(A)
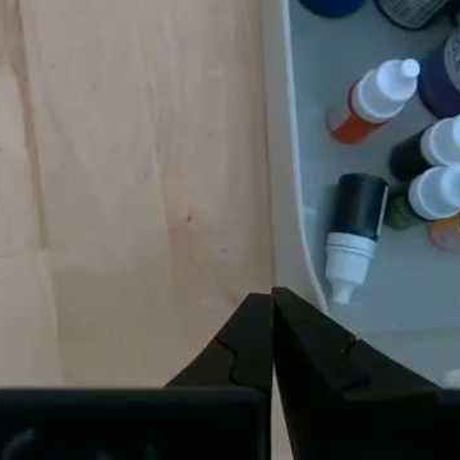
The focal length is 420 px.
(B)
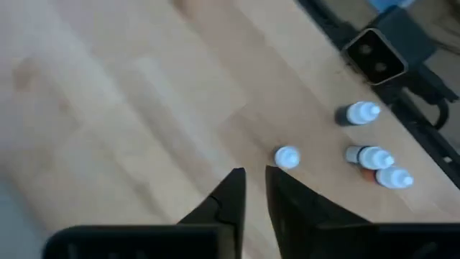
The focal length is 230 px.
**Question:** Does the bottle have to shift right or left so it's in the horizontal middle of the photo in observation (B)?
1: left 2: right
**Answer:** 1

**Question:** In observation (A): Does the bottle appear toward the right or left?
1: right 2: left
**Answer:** 1

